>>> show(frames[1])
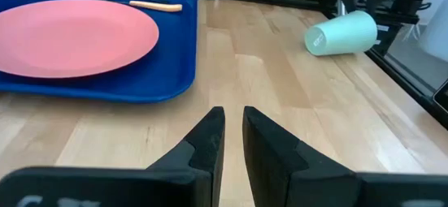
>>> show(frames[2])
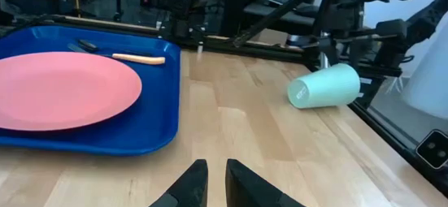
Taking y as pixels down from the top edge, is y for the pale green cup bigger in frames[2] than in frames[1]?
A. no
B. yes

B

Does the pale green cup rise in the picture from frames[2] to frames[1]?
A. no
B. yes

B

